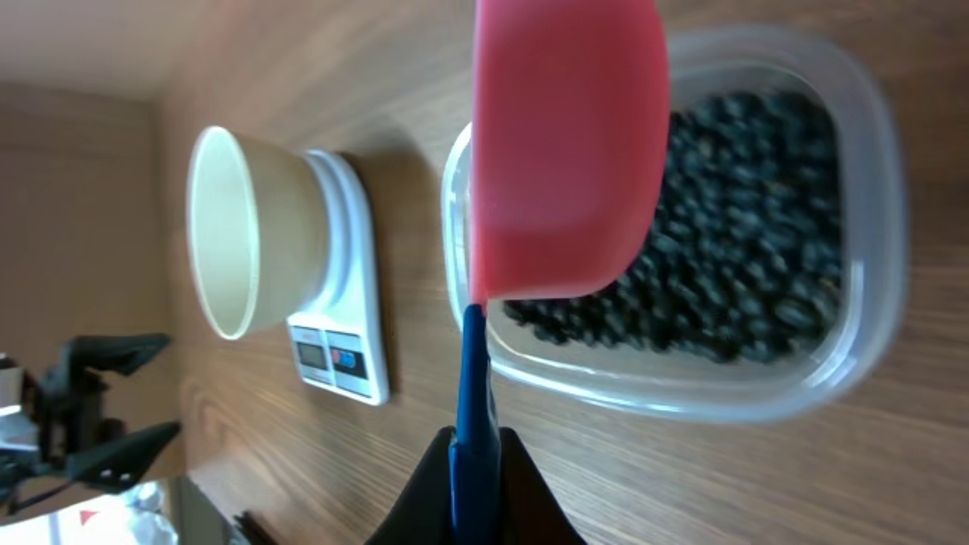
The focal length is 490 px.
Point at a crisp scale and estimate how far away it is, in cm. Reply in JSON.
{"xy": [335, 326], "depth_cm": 43.0}
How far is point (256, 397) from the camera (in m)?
0.67
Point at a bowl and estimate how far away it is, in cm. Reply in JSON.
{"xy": [258, 211], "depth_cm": 32.8}
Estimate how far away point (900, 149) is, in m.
0.17
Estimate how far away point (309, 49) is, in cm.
47.2
